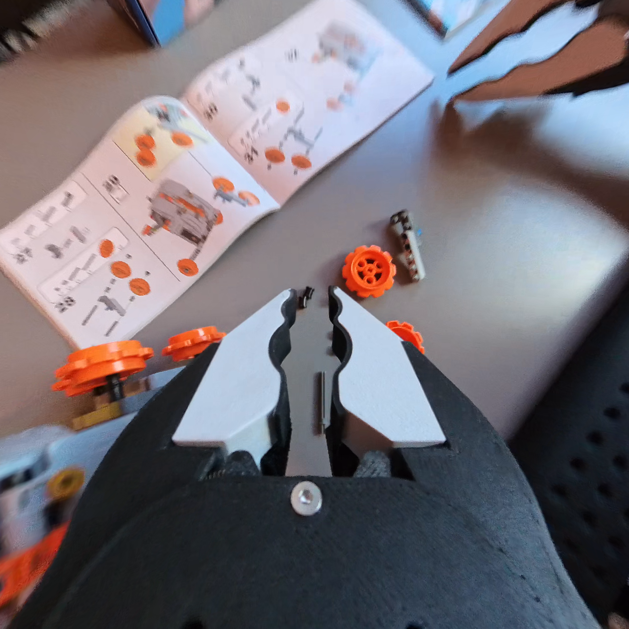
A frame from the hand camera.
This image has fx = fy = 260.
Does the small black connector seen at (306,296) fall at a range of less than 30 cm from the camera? Yes
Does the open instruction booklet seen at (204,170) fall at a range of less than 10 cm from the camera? No
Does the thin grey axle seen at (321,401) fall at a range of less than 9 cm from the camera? No
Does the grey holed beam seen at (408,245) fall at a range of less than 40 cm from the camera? Yes
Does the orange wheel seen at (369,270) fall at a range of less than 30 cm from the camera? Yes
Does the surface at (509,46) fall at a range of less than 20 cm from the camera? No
